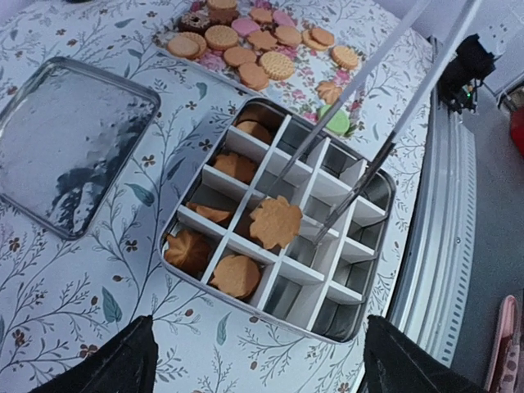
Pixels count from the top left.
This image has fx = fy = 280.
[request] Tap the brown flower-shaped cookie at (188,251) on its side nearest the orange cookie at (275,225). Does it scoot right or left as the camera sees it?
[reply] left
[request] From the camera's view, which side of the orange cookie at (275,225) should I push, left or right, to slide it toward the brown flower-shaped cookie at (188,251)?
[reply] right
